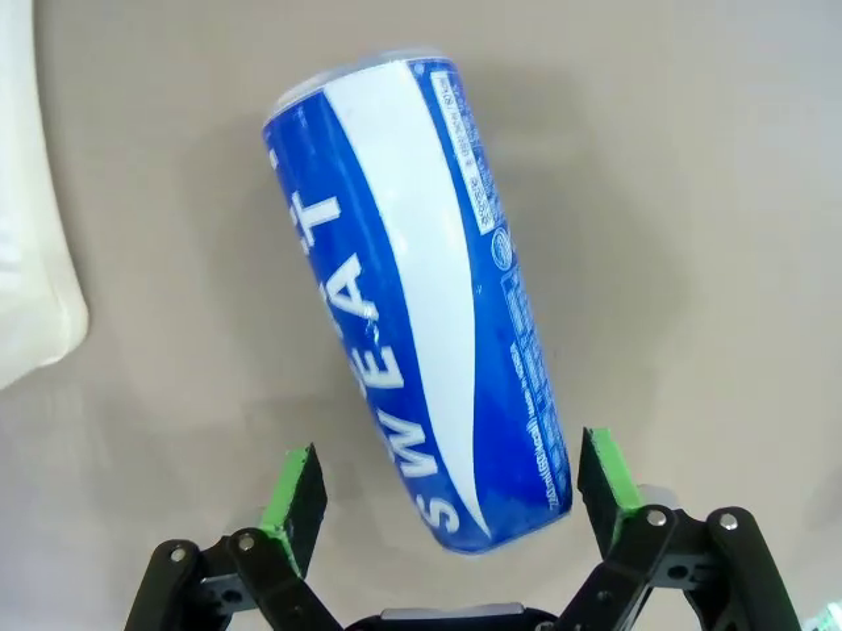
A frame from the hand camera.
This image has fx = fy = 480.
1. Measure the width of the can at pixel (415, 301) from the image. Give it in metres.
0.044m.
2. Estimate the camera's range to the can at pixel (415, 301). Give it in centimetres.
10.0cm.
